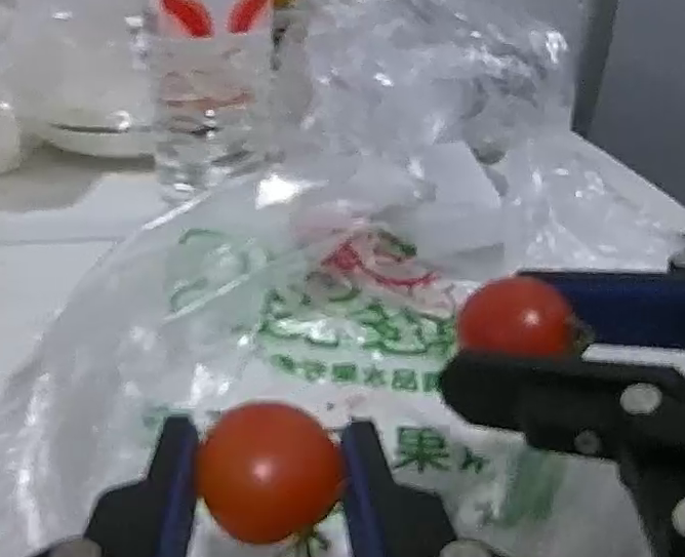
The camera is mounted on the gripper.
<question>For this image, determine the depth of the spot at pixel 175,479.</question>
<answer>Its depth is about 9.6 cm.</answer>
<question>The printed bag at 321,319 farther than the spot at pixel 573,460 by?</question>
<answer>Approximately 4.8 cm.</answer>
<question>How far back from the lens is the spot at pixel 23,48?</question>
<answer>It's about 26.5 cm away.</answer>
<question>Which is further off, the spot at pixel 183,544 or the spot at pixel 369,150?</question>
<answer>The spot at pixel 369,150 is the more distant one.</answer>
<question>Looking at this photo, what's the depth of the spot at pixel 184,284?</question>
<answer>Around 25.8 cm.</answer>
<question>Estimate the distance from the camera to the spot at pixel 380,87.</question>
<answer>28.2 cm.</answer>
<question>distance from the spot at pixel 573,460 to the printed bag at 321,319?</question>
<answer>Approximately 12.4 cm.</answer>
